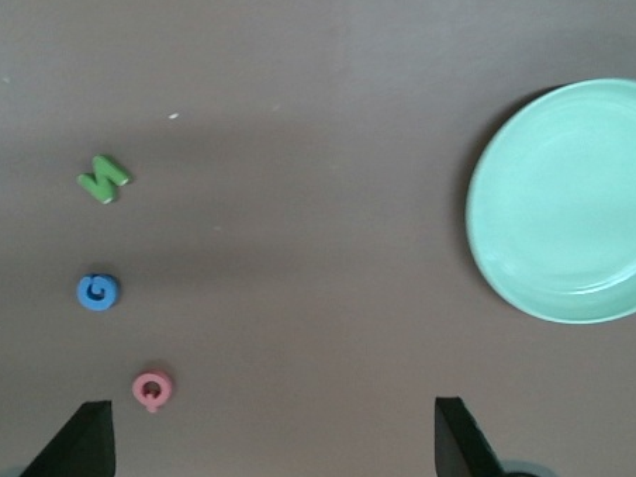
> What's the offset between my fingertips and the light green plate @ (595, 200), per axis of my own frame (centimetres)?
24.7 cm to the right, 3.5 cm up and 28.3 cm forward in the gripper frame.
